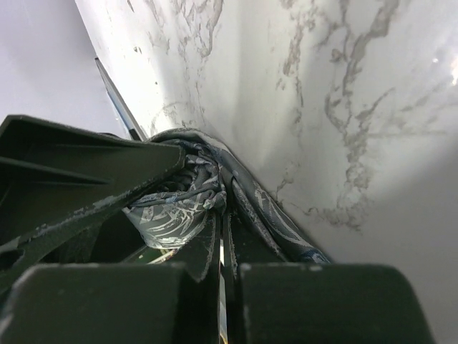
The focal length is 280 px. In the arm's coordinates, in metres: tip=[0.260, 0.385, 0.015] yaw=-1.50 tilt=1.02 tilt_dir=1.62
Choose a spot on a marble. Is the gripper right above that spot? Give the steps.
Marble: pixel (330, 94)
Where the gripper would land: (224, 211)
Error right in the image ≈ 0.036 m
Error up in the image ≈ 0.090 m
Image right, in the arm's axes = (cos(yaw), sin(yaw)) = (cos(-1.50), sin(-1.50)) = (0.071, -0.997)
Image up, in the arm's axes = (-sin(yaw), cos(yaw)) = (0.997, 0.071)
Move = error right × image right + error up × image up = 0.036 × (0.071, -0.997) + 0.090 × (0.997, 0.071) = (0.092, -0.030) m
Target = tip + move = (0.260, 0.385) + (0.092, -0.030) = (0.352, 0.355) m
Length of the move = √(0.092² + (-0.030)²) = 0.097 m
Lined up (within 0.02 m)? 0.097 ≥ 0.02, so no
